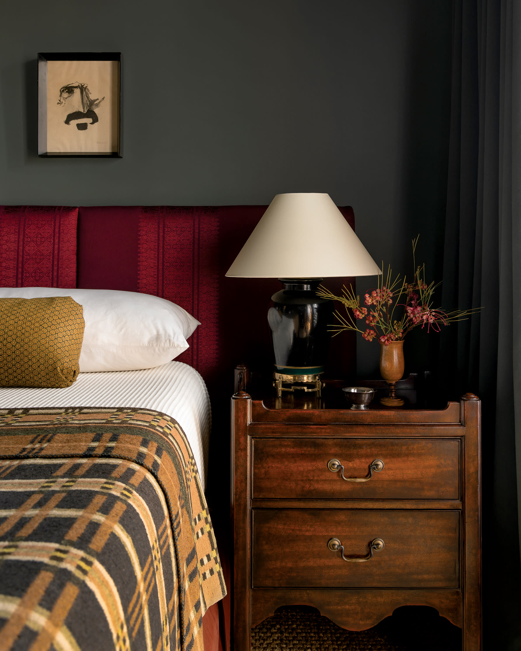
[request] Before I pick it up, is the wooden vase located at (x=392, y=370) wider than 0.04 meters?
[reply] yes
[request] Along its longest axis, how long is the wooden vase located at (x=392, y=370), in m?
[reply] Roughly 0.165 meters at its longest.
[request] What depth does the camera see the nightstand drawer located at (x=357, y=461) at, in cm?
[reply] 173.3 centimeters.
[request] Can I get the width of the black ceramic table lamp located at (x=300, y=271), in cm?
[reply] I'd put it at 38.6 centimeters.
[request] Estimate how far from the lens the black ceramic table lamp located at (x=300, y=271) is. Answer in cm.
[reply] I'd estimate 177.0 centimeters.
